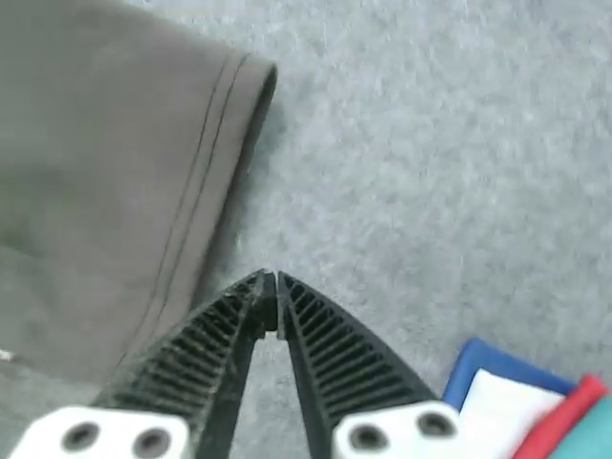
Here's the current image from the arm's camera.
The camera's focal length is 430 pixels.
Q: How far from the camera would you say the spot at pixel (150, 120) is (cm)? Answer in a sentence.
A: I'd say 20.4 cm.
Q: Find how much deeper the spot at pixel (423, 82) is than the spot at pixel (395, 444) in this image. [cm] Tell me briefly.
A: Around 14.9 cm deeper.
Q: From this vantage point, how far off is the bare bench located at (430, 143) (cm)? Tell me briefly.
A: Looks like 22.2 cm.
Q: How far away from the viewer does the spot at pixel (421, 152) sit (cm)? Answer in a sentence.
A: I'd estimate 22.2 cm.
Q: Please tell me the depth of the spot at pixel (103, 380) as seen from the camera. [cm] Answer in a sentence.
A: The spot at pixel (103, 380) sits about 20.8 cm away.
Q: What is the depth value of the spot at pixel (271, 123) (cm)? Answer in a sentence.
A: I'd estimate 21.2 cm.
